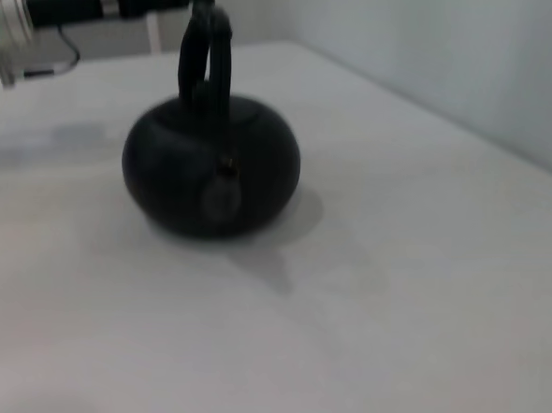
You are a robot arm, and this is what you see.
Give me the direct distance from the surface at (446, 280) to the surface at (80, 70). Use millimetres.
585 millimeters
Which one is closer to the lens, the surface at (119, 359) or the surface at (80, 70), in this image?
The surface at (119, 359), it seems.
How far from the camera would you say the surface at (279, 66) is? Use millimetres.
Somewhere near 759 millimeters.
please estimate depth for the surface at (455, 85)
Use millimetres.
Approximately 563 millimeters.
